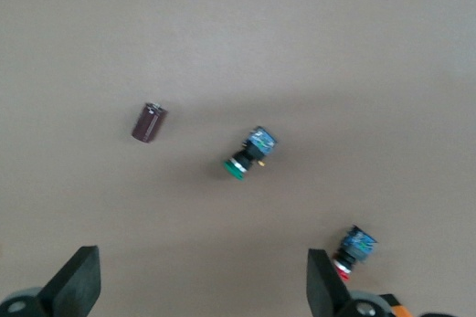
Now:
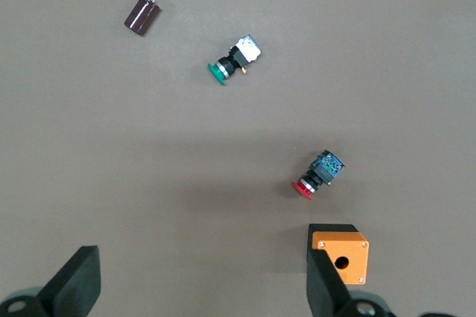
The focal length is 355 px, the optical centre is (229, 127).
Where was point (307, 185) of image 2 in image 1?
[341, 267]
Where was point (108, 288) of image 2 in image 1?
out of view
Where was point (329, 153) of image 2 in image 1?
[359, 231]
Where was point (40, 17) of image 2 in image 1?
[43, 137]
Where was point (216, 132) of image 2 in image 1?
[239, 224]
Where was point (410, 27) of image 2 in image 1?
[424, 92]
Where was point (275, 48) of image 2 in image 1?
[289, 134]
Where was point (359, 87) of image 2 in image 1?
[380, 159]
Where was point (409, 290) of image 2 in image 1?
out of view
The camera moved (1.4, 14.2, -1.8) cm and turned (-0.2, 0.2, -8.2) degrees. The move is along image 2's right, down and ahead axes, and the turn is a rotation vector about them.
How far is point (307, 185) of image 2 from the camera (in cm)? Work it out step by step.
Match in image 1: (341, 267)
Lens distortion: small
With the camera's turn undone = (341, 267) rotated by (0.2, -0.2, 8.2) degrees = (319, 280)
Shift in y = 280 - 185 = 95 px
Pixels from centre = 280 - 127 = 153 px
Depth = (focal length * move down - pixels from centre * move ahead) / shift = (355 * 14.2 - 153 * (-1.8)) / 95 = (5041 - (-275.4)) / 95 = 5316.4 / 95 = 56.0 cm
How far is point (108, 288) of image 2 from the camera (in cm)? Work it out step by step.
Match in image 1: out of view, so can't triangulate
Estimated depth: about 60.3 cm
